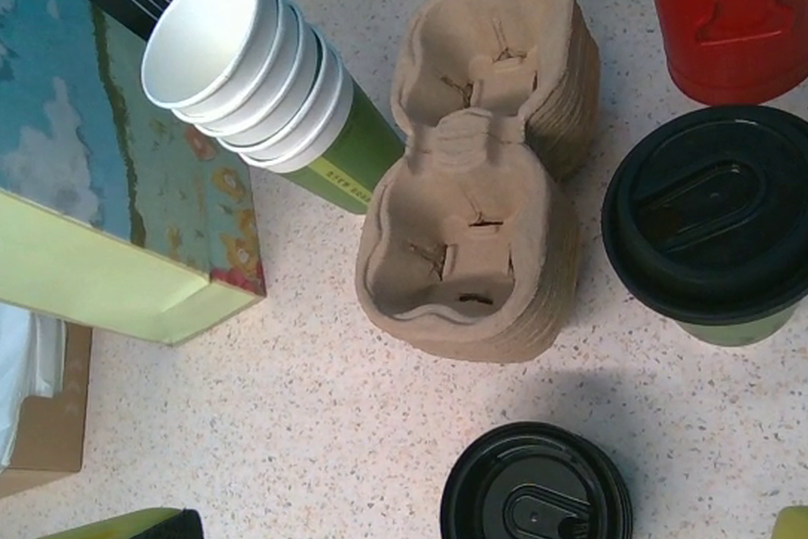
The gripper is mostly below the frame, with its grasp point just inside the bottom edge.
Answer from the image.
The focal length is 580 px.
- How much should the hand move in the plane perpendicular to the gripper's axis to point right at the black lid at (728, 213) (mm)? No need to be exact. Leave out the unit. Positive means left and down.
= -91, -14
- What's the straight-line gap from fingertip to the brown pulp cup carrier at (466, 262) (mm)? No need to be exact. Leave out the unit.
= 247
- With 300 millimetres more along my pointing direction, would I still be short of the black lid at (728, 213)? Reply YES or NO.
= NO.
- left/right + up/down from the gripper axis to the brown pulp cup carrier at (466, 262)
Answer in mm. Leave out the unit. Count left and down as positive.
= 5, 45
